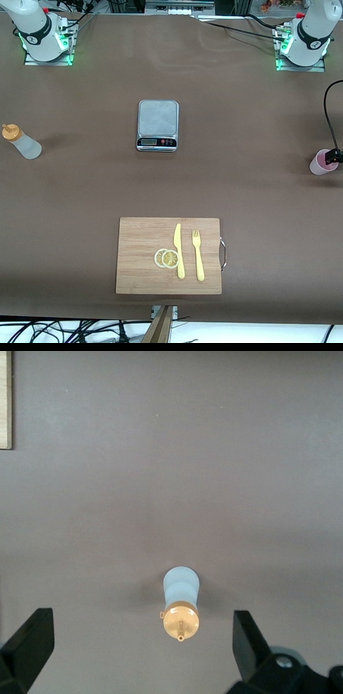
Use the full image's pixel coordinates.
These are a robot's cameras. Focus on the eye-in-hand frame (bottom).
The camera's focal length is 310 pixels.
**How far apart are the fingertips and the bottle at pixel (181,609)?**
I'd put it at 304 millimeters.

